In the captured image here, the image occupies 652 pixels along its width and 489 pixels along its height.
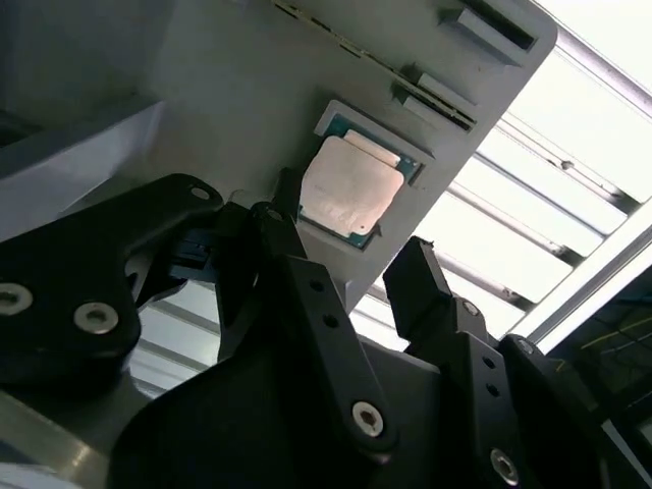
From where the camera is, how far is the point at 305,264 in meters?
0.092

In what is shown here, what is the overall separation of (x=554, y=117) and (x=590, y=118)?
1.8cm

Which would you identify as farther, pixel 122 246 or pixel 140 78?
pixel 140 78

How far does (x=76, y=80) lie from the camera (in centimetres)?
18.7

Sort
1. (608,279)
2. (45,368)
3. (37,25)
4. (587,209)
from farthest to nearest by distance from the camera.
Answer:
(608,279), (587,209), (37,25), (45,368)

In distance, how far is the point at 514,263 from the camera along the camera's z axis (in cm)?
23.8

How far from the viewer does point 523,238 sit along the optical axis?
23.0 cm

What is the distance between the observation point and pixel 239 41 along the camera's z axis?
0.581 ft

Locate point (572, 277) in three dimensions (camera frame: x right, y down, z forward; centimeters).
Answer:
(14.9, 2.1, 24.1)

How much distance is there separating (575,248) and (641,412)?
4.163ft

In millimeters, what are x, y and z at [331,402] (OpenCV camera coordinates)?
(1, 24, 61)

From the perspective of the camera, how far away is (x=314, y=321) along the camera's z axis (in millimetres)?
76

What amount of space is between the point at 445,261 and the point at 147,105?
0.582ft

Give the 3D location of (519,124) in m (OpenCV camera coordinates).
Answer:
(0.096, -0.058, 0.198)

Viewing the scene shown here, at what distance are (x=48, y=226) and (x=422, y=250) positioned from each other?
10.9 centimetres

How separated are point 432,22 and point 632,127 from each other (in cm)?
11.6

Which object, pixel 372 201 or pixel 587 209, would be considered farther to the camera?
pixel 587 209

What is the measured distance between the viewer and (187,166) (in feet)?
0.675

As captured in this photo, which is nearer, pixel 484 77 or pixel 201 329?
pixel 484 77

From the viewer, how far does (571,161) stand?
0.208 metres

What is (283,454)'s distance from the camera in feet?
0.199

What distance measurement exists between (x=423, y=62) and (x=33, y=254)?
0.167 metres

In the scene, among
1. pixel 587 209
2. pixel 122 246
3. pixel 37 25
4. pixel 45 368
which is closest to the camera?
pixel 45 368
